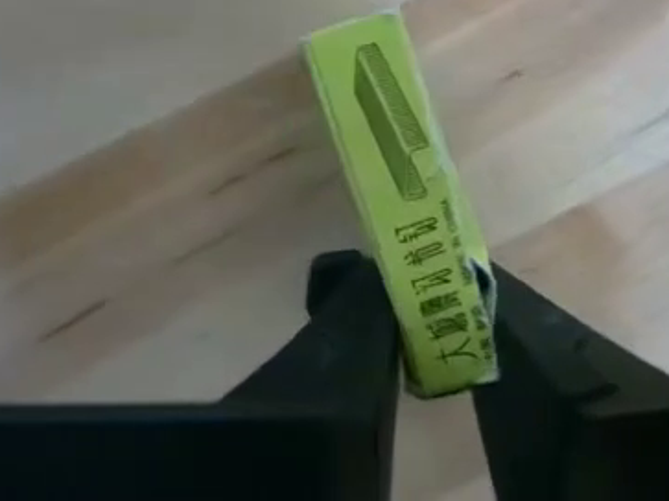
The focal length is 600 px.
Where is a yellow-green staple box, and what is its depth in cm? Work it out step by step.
Position in the image: (404, 207)
Opposite edges: (355, 20), (468, 387)
Apparent span = √((468 - 355)² + (387 - 20)²) = 384 px
Physical span ≈ 5.0 cm
Depth = focal length × physical span / apparent span = 600 × 5.0 / 384 = 7.8 cm
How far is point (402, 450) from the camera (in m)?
0.118
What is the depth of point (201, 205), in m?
0.102
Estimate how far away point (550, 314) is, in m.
0.079
